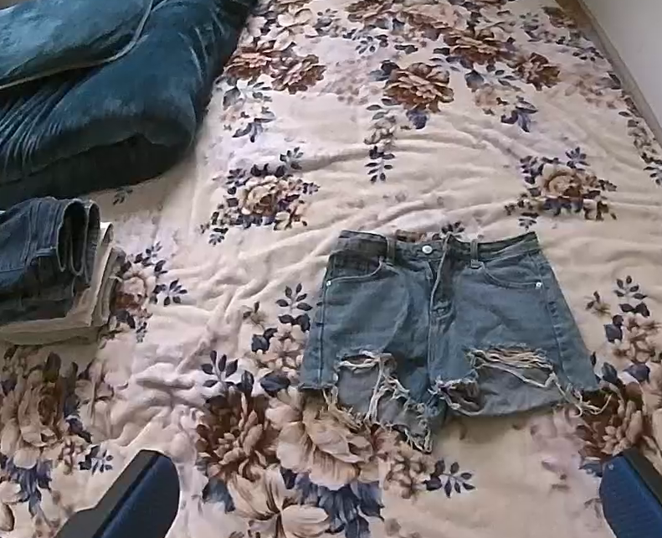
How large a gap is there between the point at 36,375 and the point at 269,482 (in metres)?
0.520

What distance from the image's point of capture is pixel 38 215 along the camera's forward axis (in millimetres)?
776

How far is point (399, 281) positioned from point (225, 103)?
658 millimetres

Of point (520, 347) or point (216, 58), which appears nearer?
point (520, 347)

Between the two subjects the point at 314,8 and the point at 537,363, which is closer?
the point at 537,363

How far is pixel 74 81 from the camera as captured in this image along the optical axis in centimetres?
105.6

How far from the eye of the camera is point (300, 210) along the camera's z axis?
965mm

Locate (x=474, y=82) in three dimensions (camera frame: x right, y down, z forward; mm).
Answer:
(317, -431, 1086)

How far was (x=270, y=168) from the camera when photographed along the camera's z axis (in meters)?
1.037

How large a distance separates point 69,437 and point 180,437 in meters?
0.221

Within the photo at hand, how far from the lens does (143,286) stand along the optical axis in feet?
3.047

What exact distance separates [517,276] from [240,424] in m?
0.505

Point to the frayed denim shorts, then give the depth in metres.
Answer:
(445,321), 0.787 metres

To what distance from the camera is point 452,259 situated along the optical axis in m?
0.843

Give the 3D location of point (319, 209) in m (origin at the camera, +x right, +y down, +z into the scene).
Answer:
(-0.023, -0.112, 0.961)

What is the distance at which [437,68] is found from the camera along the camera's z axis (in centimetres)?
112.6

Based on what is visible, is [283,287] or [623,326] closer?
[623,326]

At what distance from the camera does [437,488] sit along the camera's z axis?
649 millimetres
